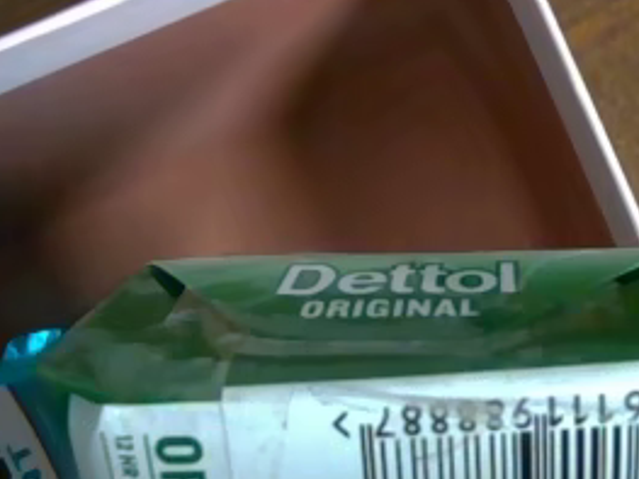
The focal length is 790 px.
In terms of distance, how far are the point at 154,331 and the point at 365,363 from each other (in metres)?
0.019

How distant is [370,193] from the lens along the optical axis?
0.653 ft

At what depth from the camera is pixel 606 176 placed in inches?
4.14

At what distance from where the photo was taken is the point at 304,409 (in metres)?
0.057

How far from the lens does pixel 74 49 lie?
4.80 inches

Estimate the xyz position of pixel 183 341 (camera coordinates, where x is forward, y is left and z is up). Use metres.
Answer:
(0.066, 0.011, -0.008)

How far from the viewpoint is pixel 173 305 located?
7.3 centimetres

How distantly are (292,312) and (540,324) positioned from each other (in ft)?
0.069

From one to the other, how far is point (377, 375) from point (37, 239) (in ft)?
0.546

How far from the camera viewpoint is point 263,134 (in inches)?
7.93

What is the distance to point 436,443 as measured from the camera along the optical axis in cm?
5.7

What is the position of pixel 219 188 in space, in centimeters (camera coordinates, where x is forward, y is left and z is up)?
(20.4, 2.4, 1.2)

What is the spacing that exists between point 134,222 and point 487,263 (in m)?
0.145

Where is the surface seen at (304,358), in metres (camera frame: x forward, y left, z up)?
(0.061, 0.001, -0.009)

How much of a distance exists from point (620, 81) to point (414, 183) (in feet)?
0.195

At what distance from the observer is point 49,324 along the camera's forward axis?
20.7cm

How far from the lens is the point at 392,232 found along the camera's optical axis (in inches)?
7.78

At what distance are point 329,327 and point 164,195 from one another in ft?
0.479
